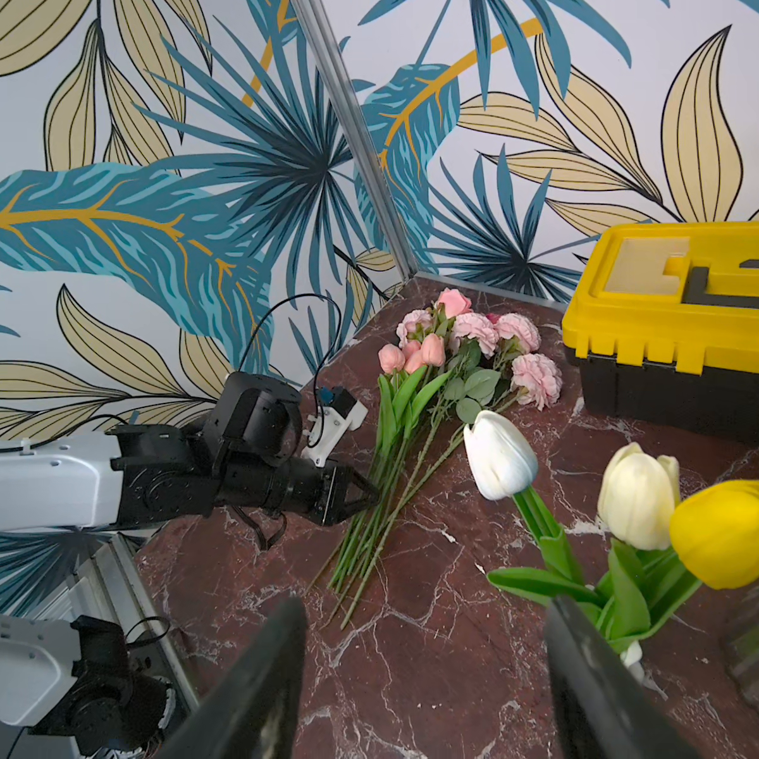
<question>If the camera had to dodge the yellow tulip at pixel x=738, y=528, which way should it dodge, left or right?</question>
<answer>left</answer>
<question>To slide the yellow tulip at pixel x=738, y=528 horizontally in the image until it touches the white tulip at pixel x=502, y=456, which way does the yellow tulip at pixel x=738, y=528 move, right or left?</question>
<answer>left</answer>
